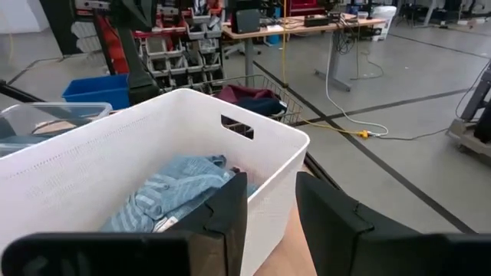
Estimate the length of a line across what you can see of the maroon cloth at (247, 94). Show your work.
Actual size ≈ 16.2 cm
Edges: (217, 94), (273, 94)
Size in pixels = 273 − 217 = 56 px
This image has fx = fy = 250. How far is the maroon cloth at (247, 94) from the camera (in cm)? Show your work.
Distance = focal length × actual size ÷ size in pixels = 250 × 16.2 ÷ 56 = 72.3 cm
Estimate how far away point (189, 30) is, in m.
2.26
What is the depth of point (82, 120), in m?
0.65
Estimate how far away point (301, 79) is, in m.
3.61
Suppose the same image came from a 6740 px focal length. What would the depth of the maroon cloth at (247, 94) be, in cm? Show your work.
Distance = focal length × actual size ÷ size in pixels = 6740 × 16.2 ÷ 56 = 1949.8 cm
